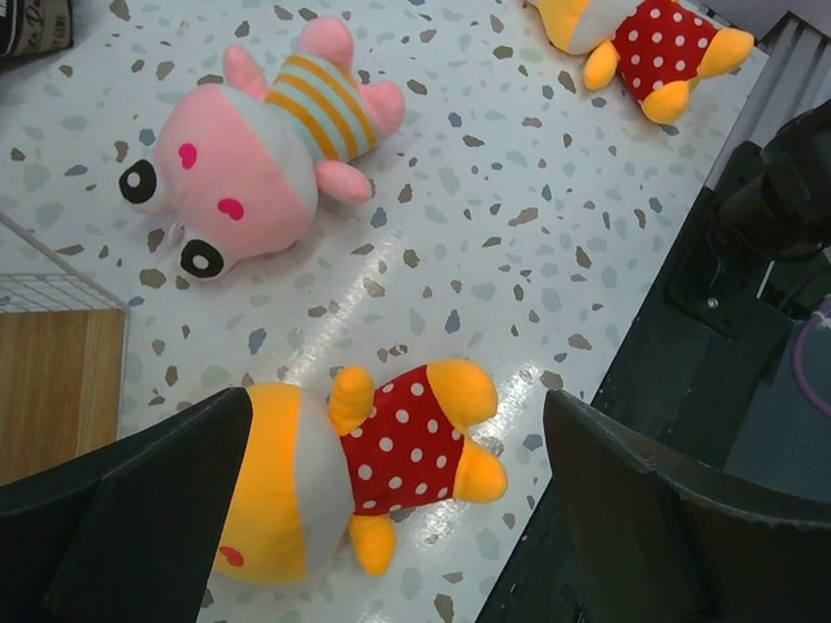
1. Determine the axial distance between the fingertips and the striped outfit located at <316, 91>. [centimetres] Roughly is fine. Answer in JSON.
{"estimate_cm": 27}
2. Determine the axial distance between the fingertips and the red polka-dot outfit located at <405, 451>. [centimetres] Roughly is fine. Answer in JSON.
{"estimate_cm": 6}
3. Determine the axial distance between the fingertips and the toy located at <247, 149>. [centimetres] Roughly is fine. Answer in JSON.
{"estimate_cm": 20}
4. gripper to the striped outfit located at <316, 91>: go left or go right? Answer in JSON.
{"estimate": "left"}
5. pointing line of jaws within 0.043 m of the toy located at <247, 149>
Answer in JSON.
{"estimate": false}
